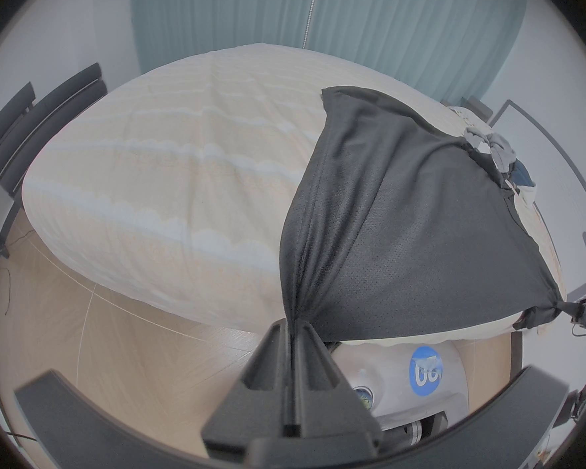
How far away from the viewer does the surface at (x=404, y=149) sit, in metres?

Its depth is about 0.180 m.

How far away from the viewer does the surface at (x=345, y=100) sit, in metres?

Its depth is about 0.218 m.

How far away from the viewer does the surface at (x=403, y=145) sit, in metres?

Its depth is about 0.185 m.

How far away from the viewer does the surface at (x=391, y=168) sit, in metres?

Its depth is about 0.155 m.

How far away from the viewer does the surface at (x=304, y=231) sit, in metres?

Its depth is about 0.110 m.

How far away from the viewer does the surface at (x=234, y=291) sit, in metres?

Its depth is about 0.100 m.

Where along the depth axis is the surface at (x=390, y=91), counting from the camera, in metres?

It's about 0.421 m away.

